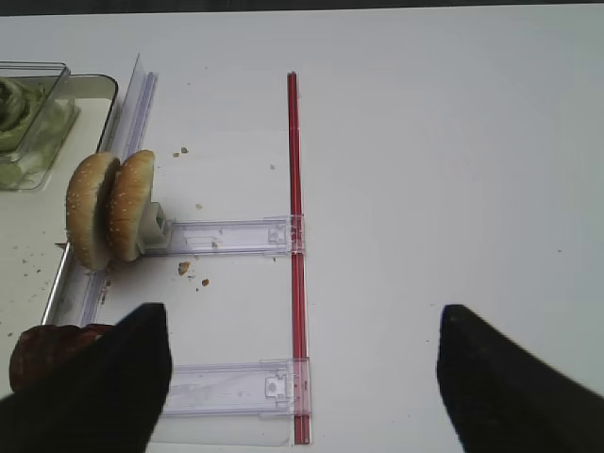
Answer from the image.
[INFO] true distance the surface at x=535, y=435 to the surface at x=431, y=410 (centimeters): 27
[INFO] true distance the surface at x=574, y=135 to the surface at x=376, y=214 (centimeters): 24
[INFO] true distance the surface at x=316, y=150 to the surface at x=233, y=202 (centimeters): 10
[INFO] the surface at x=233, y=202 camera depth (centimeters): 43
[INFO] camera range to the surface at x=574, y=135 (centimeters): 48
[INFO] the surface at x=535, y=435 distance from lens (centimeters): 7
